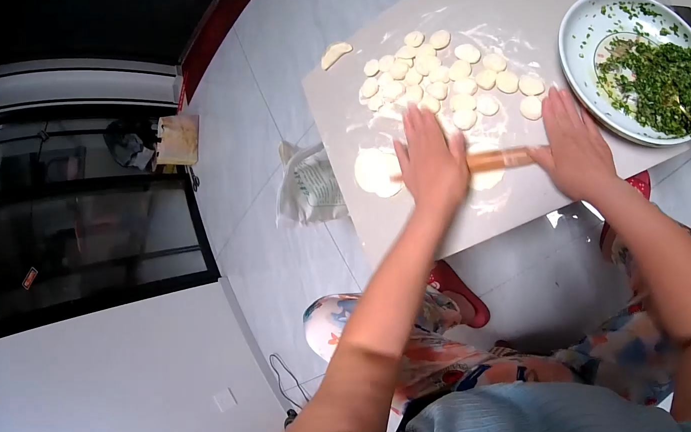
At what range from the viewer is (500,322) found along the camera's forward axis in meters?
0.722

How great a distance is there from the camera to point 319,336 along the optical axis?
0.494 meters

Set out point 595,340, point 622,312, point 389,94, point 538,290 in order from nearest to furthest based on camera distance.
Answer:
point 622,312
point 595,340
point 389,94
point 538,290

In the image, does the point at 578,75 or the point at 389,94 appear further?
the point at 389,94

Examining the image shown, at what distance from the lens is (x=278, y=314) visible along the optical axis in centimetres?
128.3

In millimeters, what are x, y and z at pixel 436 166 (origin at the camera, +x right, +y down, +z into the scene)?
(121, -69, 405)

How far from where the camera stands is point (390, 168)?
1.720ft

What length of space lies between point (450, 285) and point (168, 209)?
75.33 inches

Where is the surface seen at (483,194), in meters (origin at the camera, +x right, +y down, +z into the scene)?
(0.201, -0.035, 0.423)

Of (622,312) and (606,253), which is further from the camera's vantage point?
(606,253)

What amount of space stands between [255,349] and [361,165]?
1207 mm

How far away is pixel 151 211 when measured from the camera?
2.082 metres

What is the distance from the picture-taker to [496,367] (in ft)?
1.232

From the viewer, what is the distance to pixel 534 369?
336 mm

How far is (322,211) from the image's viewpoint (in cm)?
81.3

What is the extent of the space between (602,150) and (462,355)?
16.01 inches

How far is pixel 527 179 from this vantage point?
0.375m

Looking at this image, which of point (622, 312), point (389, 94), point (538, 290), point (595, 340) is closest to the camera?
point (622, 312)

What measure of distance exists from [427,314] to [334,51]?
0.594 meters

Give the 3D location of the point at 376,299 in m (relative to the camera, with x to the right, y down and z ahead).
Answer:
(0.037, 0.100, 0.364)

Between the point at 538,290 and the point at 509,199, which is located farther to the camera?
the point at 538,290

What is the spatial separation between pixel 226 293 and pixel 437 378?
4.448 ft

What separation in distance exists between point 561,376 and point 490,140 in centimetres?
36.7
